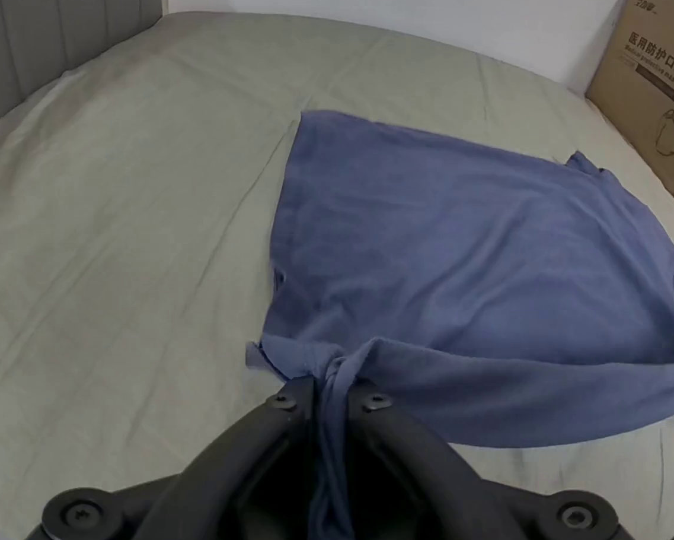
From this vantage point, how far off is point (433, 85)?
~573 millimeters
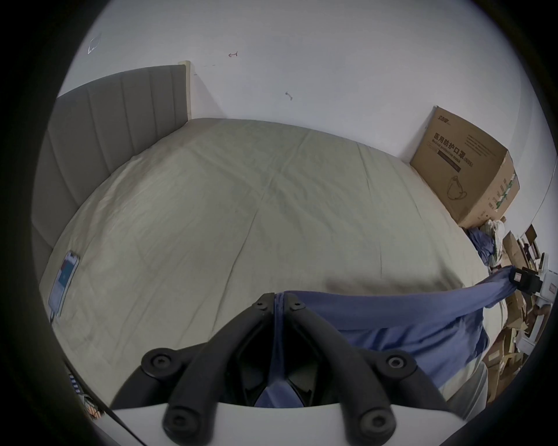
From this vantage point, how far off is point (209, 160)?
~434 millimeters
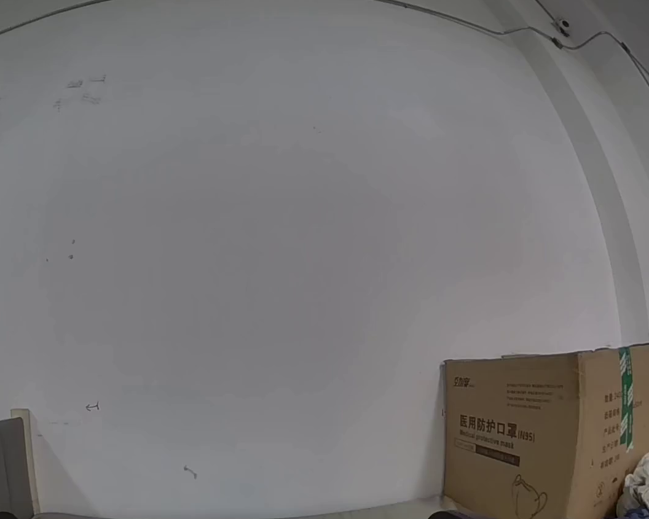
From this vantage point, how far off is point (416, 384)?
~1199 millimeters
